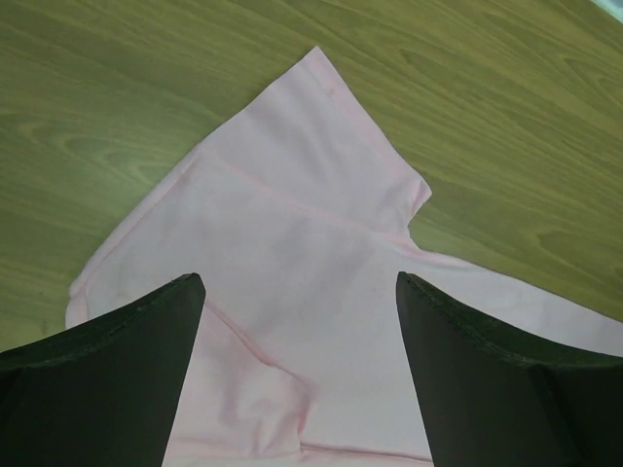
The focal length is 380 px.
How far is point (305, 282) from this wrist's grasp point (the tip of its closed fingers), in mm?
165

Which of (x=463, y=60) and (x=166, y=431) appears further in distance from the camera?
(x=463, y=60)

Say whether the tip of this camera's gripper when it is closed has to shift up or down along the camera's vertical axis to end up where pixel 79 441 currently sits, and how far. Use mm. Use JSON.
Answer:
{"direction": "down", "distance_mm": 23}

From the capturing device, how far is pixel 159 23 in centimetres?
27.5

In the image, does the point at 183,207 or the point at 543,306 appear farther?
the point at 543,306

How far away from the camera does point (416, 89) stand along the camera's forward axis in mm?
329

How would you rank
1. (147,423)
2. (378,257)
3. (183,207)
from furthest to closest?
(378,257) → (183,207) → (147,423)

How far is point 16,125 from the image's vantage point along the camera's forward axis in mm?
256

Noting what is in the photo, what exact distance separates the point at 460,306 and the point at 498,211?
290 millimetres

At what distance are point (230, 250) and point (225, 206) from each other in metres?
0.034

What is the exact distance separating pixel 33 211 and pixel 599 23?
0.528 meters

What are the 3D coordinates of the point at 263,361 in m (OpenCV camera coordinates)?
(-0.041, 0.099, 0.308)

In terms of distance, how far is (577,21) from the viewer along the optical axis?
1.209ft

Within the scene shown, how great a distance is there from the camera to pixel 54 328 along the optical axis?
26.9cm

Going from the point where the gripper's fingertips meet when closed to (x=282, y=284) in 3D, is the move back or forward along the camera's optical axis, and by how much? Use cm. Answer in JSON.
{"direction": "forward", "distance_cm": 16.0}

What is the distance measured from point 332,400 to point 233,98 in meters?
0.260

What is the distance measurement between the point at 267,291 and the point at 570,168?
0.322 m

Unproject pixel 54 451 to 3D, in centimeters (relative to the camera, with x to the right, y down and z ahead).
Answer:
(-4.8, 3.9, 6.9)

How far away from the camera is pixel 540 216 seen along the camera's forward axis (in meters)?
0.370

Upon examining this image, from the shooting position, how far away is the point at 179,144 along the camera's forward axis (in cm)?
28.4

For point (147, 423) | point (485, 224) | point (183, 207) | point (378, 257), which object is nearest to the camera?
point (147, 423)

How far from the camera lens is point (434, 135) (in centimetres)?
33.6

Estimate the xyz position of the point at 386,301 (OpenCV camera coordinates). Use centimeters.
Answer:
(6.4, 5.4, 33.3)

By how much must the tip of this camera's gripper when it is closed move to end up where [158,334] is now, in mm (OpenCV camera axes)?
(-39, 11, -40)

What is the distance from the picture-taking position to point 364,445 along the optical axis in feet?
1.099

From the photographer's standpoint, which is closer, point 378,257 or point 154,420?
point 154,420

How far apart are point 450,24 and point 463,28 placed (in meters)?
0.014
